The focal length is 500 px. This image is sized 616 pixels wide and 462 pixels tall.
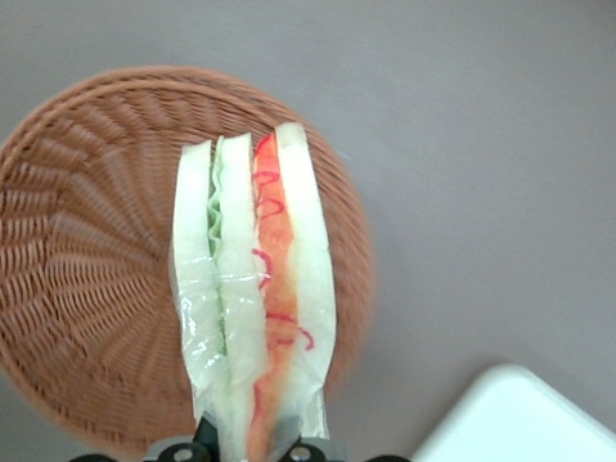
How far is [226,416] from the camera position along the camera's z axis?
126mm

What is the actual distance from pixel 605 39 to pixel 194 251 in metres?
0.401

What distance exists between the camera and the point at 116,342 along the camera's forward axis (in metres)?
0.398

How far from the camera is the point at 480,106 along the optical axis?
0.403 metres

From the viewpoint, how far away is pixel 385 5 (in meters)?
0.392

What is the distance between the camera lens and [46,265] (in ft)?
1.283

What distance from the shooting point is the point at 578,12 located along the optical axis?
0.398 m

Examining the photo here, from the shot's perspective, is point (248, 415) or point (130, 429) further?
point (130, 429)

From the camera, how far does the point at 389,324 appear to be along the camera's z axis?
0.421 metres

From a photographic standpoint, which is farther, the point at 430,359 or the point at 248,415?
the point at 430,359

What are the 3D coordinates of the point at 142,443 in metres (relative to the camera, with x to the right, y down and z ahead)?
(-0.128, 0.164, 0.373)

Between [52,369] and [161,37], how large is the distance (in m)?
0.272

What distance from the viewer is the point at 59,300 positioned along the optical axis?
0.395m

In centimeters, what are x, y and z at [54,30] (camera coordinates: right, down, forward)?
(-19.6, -15.5, 38.6)

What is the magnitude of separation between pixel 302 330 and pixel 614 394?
41.9cm

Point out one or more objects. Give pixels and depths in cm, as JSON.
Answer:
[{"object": "sandwich", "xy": [253, 313], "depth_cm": 13.3}, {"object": "reddish-brown wicker basket", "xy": [73, 274], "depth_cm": 39.1}]
